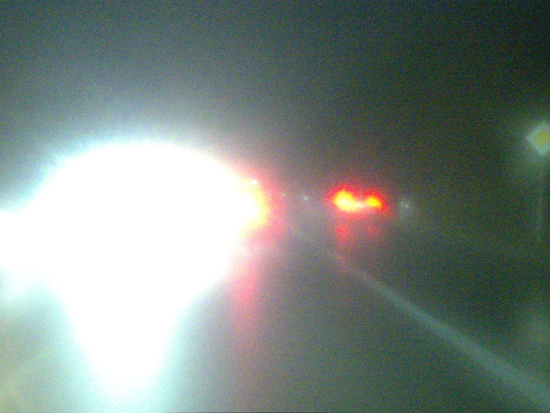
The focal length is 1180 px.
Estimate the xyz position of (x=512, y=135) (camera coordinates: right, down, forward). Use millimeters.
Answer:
(5440, -1616, 27130)

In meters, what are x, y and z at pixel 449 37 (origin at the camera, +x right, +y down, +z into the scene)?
(4.00, -3.84, 27.10)

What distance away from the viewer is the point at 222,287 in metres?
24.9

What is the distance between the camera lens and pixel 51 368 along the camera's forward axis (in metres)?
9.92

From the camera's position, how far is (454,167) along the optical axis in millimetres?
27308

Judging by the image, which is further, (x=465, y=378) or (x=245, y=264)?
(x=245, y=264)

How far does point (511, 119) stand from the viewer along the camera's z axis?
27.1 meters

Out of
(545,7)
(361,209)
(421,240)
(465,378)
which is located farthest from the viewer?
(421,240)

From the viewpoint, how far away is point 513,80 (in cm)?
2701

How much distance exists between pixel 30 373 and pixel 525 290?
19.3 m

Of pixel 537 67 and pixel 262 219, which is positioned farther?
pixel 537 67

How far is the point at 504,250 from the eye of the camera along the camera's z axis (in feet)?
89.3

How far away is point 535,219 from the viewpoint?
27.1 metres

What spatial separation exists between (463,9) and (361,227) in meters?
24.3

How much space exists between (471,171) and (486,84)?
2.02 metres

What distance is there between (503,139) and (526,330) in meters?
4.40

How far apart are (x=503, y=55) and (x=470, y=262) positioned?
15.6ft

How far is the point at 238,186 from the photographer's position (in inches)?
986

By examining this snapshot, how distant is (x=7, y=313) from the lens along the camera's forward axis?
39.0 feet

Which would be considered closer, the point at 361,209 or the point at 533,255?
the point at 533,255

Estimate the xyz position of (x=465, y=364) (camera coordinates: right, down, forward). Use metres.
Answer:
(1.70, 1.40, 10.55)

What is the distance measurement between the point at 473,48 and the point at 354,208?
23.8 meters

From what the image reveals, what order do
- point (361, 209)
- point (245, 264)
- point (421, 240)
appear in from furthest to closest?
1. point (421, 240)
2. point (361, 209)
3. point (245, 264)
